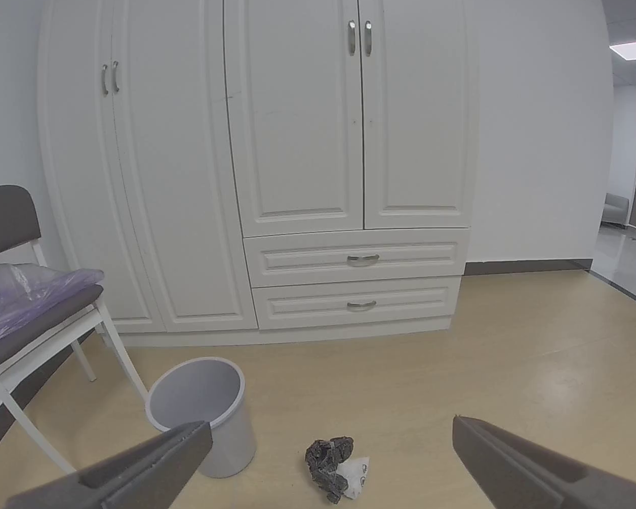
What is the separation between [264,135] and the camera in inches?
30.07

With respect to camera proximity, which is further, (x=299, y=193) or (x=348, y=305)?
(x=348, y=305)

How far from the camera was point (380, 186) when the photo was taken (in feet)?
2.71

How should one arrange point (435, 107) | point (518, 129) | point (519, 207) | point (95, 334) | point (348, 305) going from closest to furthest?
point (435, 107) < point (348, 305) < point (95, 334) < point (518, 129) < point (519, 207)

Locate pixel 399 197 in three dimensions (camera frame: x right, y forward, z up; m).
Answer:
(0.265, 0.837, 0.191)

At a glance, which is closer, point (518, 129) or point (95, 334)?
point (95, 334)

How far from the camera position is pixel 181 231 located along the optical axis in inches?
33.25

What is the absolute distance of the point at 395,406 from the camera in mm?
678

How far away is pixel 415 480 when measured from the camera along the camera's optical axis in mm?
452

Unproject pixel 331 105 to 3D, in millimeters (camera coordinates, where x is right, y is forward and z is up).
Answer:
(37, 743, 446)

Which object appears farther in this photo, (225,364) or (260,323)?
(260,323)

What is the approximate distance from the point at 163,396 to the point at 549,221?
7.363ft

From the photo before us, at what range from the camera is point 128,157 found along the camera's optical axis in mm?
753

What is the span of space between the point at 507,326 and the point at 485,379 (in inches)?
16.58

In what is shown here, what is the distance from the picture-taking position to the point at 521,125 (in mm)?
1257

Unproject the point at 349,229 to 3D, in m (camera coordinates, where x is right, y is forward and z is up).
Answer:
(0.104, 0.867, 0.083)

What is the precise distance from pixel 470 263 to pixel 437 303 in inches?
30.15

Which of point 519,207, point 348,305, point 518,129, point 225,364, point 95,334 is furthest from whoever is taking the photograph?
point 519,207

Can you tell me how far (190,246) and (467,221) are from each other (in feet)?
3.20

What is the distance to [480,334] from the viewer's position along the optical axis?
975 mm

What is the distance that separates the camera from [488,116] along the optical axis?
1.26m

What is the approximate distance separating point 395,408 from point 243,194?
0.81 meters

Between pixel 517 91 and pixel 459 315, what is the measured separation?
1.36 meters
